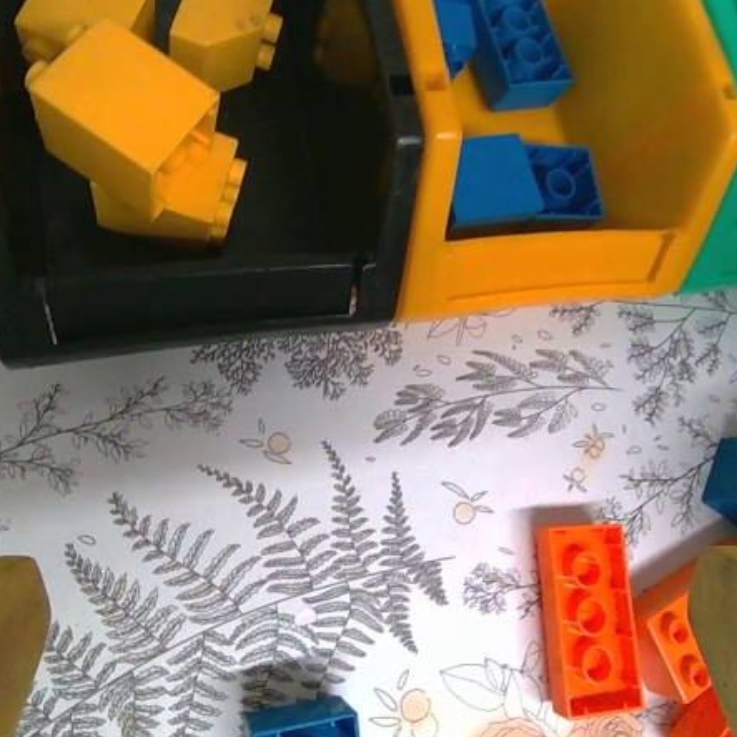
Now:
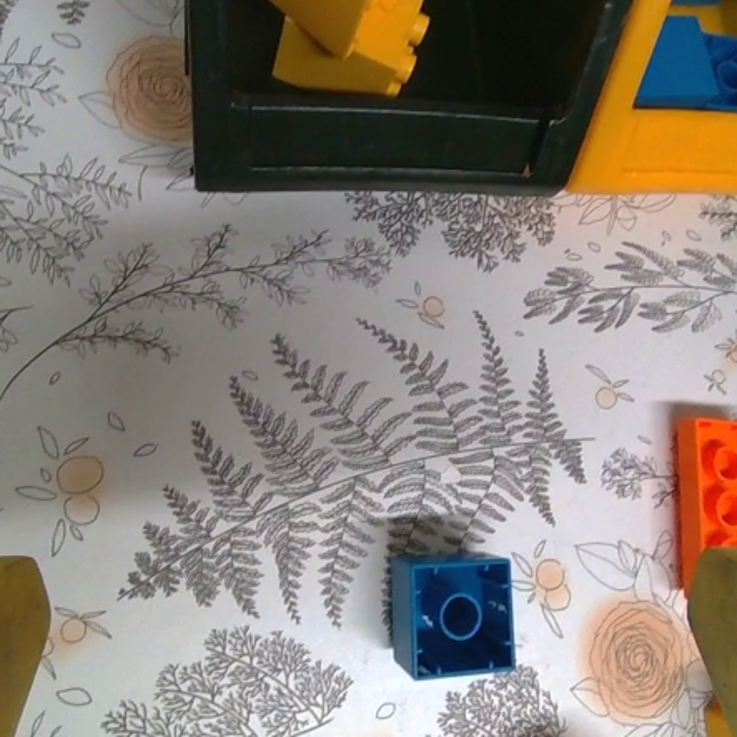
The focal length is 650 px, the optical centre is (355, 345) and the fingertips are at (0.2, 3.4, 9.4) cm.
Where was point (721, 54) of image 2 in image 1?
[550, 161]
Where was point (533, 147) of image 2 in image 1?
[352, 287]
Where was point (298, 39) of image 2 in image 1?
[108, 200]
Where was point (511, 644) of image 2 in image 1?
out of view
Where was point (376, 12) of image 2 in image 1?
[186, 167]
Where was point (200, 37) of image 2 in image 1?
out of view
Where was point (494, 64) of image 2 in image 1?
[326, 193]
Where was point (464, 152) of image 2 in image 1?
[283, 300]
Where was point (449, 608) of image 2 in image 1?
out of view
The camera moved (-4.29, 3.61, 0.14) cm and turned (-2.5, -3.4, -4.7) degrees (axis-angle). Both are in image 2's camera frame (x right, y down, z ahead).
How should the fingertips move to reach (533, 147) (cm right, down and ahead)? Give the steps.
Match in image 1: (352, 287)
Lens distortion: small
Corrected for the turn = (352, 287) rotated by (2.5, 3.4, 4.7) degrees = (397, 260)
Parallax in x = 397 - 533 = -136 px
Pixels from centre = 397 - 355 = 42 px
Depth = (focal length * move right - pixels from centre * move ahead) / parallax = (650 * (-4.29) - 42 * 0.14) / (-136) = (-2788.5 - 5.88) / (-136) = -2794.38 / (-136) = 20.5 cm
Right of the camera = (x - centre x) * depth / focal length = (533 - 355) * 20.5 / 650 = 5.6 cm
Down from the camera = (y - centre y) * depth / focal length = (147 - 345) * 20.5 / 650 = -6.2 cm
Offset = (right, down, depth) - fingertips = (5.6, -6.2, 20.5) - (0.2, 3.4, 9.4) = (5.4, -9.6, 11.1) cm
If I closed now, would that point be between the fingertips? no
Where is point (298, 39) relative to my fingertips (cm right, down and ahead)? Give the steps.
Match in image 1: (108, 200)
Lens distortion: small
Corrected for the turn = (108, 200) rotated by (2.5, 3.4, 4.7) degrees = (162, 155)
Parallax in x = 162 - 298 = -136 px
Pixels from centre = 162 - 355 = -193 px
Depth = (focal length * move right - pixels from centre * move ahead) / parallax = (650 * (-4.29) - (-193) * 0.14) / (-136) = (-2788.5 - (-27.02)) / (-136) = -2761.48 / (-136) = 20.3 cm
Right of the camera = (x - centre x) * depth / focal length = (298 - 355) * 20.3 / 650 = -1.8 cm
Down from the camera = (y - centre y) * depth / focal length = (39 - 345) * 20.3 / 650 = -9.6 cm
Offset = (right, down, depth) - fingertips = (-1.8, -9.6, 20.3) - (0.2, 3.4, 9.4) = (-2.0, -13.0, 10.9) cm
If I closed now, would that point be between the fingertips? no
